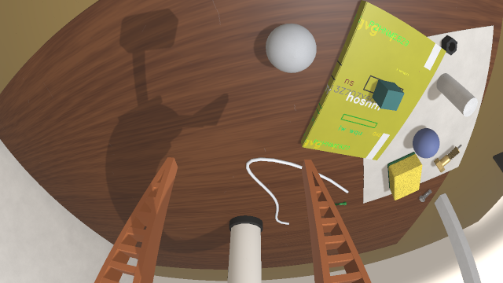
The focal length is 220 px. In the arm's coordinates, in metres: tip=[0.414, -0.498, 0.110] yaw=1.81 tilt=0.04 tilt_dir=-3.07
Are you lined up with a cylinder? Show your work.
Cylinder: pixel (457, 94)
Spot straight below the gripper: (246, 62)
Error right in the image ~ 0.318 m
Error up in the image ~ 0.009 m (as if seen from straight overhead; perspective puts the point's pixel below the landing spot)
Image right, in the arm's axes = (cos(yaw), sin(yaw)) = (cos(1.81), sin(1.81)) = (-0.237, 0.972)
Image up, in the arm's axes = (-sin(yaw), cos(yaw)) = (-0.972, -0.237)
Move = error right * image right + error up * image up = 0.318 * (-0.237, 0.972) + 0.009 * (-0.972, -0.237) = (-0.084, 0.307) m
New position = tip + move = (0.414, -0.498) + (-0.084, 0.307) = (0.330, -0.191) m
Distance to move = sqrt((-0.084)**2 + 0.307**2) = 0.318 m
Lined up (within 0.02 m)? 0.318 >= 0.02, so no
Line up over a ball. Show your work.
Ball: pixel (291, 48)
Spot straight below the gripper: (246, 62)
Error right in the image ~ 0.046 m
Error up in the image ~ 0.038 m
Image right, in the arm's axes = (cos(yaw), sin(yaw)) = (cos(1.81), sin(1.81)) = (-0.237, 0.972)
Image up, in the arm's axes = (-sin(yaw), cos(yaw)) = (-0.972, -0.237)
Move = error right * image right + error up * image up = 0.046 * (-0.237, 0.972) + 0.038 * (-0.972, -0.237) = (-0.048, 0.036) m
New position = tip + move = (0.414, -0.498) + (-0.048, 0.036) = (0.366, -0.462) m
Distance to move = sqrt((-0.048)**2 + 0.036**2) = 0.060 m
Already lined up (within 0.02 m)? 0.060 >= 0.02, so no
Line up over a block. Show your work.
Block: pixel (387, 95)
Spot straight below the gripper: (246, 62)
Error right in the image ~ 0.185 m
Error up in the image ~ -0.014 m
Image right, in the arm's axes = (cos(yaw), sin(yaw)) = (cos(1.81), sin(1.81)) = (-0.237, 0.972)
Image up, in the arm's axes = (-sin(yaw), cos(yaw)) = (-0.972, -0.237)
Move = error right * image right + error up * image up = 0.185 * (-0.237, 0.972) + (-0.014) * (-0.972, -0.237) = (-0.030, 0.183) m
New position = tip + move = (0.414, -0.498) + (-0.030, 0.183) = (0.384, -0.315) m
Distance to move = sqrt((-0.030)**2 + 0.183**2) = 0.185 m
Already lined up (within 0.02 m)? 0.185 >= 0.02, so no
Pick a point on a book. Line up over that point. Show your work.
Book: pixel (357, 80)
Spot straight below the gripper: (246, 62)
Error right in the image ~ 0.149 m
Error up in the image ~ -0.012 m
Image right, in the arm's axes = (cos(yaw), sin(yaw)) = (cos(1.81), sin(1.81)) = (-0.237, 0.972)
Image up, in the arm's axes = (-sin(yaw), cos(yaw)) = (-0.972, -0.237)
Move = error right * image right + error up * image up = 0.149 * (-0.237, 0.972) + (-0.012) * (-0.972, -0.237) = (-0.024, 0.148) m
New position = tip + move = (0.414, -0.498) + (-0.024, 0.148) = (0.390, -0.350) m
Distance to move = sqrt((-0.024)**2 + 0.148**2) = 0.150 m
Already lined up (within 0.02 m)? 0.150 >= 0.02, so no
